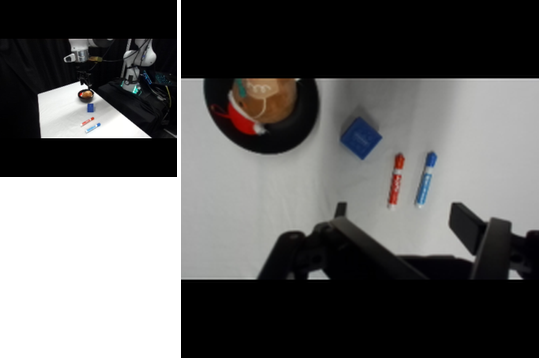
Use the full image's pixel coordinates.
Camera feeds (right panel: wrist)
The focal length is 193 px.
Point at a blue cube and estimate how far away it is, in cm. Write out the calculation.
Location: (360, 138)
Opposite edges: (347, 126), (373, 148)
Apparent size = √((373 - 347)² + (148 - 126)²) = 34 px
Physical size ≈ 6.0 cm
Distance from the camera = focal length · physical size / apparent size = 193 · 6.0 / 34 = 34.1 cm
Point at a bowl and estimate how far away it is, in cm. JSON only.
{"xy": [269, 141], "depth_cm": 35.5}
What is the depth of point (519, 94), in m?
0.41
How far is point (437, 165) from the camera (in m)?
0.43
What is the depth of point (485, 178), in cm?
45.0
